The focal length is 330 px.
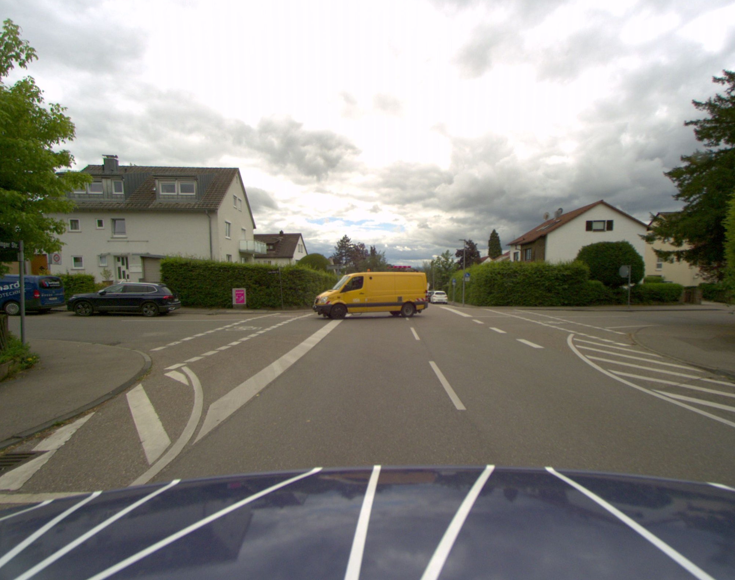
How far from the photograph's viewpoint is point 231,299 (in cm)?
2119

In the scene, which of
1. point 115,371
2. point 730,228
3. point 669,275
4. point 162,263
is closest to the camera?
point 115,371

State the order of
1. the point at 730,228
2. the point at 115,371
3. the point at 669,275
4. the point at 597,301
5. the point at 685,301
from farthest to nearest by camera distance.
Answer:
the point at 669,275, the point at 685,301, the point at 597,301, the point at 730,228, the point at 115,371

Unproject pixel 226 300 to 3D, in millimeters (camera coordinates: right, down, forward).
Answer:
(-8640, 652, 20973)

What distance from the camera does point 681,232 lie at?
15.4 m

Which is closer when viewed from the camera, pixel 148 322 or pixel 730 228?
pixel 730 228

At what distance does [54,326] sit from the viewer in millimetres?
14261

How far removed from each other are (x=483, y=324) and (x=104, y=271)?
90.9 ft

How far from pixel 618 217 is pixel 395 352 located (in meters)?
34.0

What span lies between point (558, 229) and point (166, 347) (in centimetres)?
3467

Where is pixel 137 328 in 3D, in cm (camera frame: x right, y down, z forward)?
(-950, 162, 1419)

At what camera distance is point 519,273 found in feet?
85.9

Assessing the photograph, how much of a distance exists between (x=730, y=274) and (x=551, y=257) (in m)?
24.6

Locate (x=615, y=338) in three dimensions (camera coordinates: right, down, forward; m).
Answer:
(9.36, 1.84, 12.23)

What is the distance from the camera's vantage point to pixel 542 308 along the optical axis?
25068 mm

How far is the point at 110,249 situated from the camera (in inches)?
1031

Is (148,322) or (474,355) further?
(148,322)

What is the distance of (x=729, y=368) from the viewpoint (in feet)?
22.8

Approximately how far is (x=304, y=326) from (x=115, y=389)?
8.47 metres

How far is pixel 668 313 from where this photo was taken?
74.7 ft

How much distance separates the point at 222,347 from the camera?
10364 millimetres

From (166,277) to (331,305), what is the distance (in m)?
11.2

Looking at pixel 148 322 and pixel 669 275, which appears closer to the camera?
pixel 148 322
